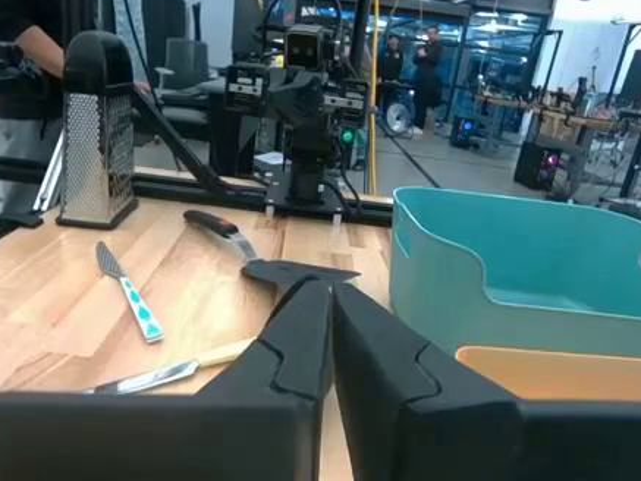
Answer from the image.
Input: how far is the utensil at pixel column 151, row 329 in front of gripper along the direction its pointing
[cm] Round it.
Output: Close to 25 centimeters.
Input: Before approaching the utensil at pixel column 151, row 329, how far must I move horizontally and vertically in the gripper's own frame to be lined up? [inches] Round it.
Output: Move 5 inches left and 7 inches down.
